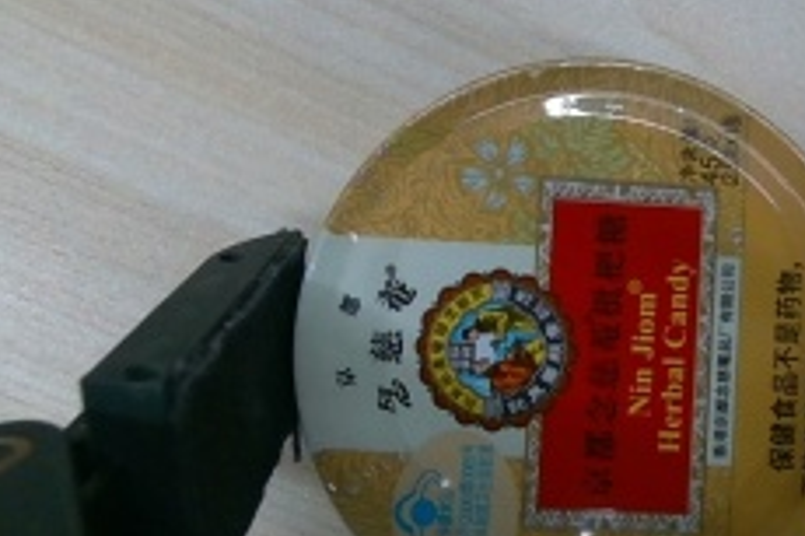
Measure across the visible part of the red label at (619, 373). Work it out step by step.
True size ≈ 3.1 cm
Edges: (612, 509), (629, 205)
Size in pixels = sqrt((629 - 612)^2 + (509 - 205)^2) = 304 px
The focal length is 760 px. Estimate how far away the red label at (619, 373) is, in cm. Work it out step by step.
Distance from the camera = focal length * true size / size in pixels = 760 * 3.1 / 304 = 7.8 cm
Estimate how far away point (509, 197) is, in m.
0.078
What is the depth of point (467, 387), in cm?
7.7
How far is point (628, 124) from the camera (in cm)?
7.9
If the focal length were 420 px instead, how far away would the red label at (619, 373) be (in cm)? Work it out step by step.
Distance from the camera = focal length * true size / size in pixels = 420 * 3.1 / 304 = 4.3 cm
